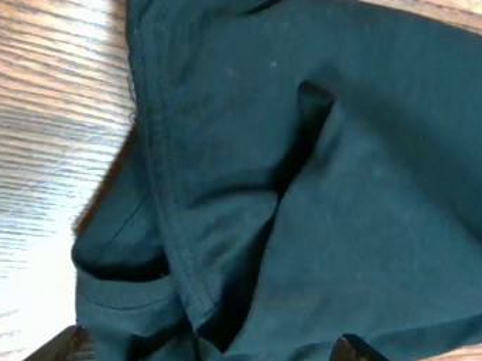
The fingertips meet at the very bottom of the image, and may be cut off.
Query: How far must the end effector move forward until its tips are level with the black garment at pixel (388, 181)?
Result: approx. 14 centimetres
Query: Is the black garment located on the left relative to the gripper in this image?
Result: no
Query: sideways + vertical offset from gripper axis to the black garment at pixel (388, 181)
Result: 9 centimetres right, 3 centimetres down
